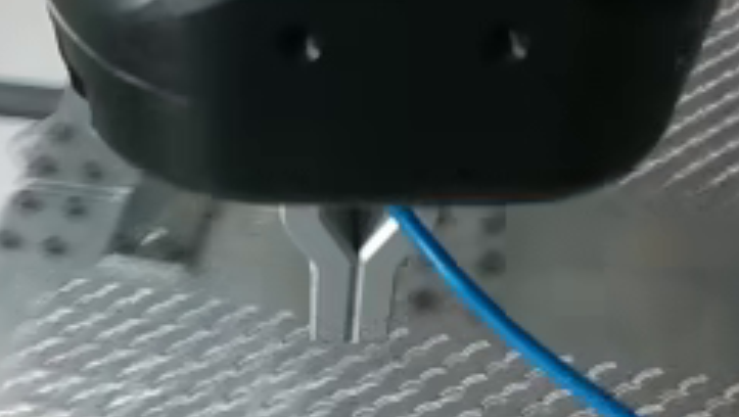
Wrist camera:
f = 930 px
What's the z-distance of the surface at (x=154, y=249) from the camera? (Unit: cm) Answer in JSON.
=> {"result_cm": 50.9}
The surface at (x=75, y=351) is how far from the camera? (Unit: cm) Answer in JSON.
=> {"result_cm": 47.2}
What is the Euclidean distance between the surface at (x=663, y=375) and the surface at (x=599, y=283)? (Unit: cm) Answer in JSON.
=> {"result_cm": 5.9}
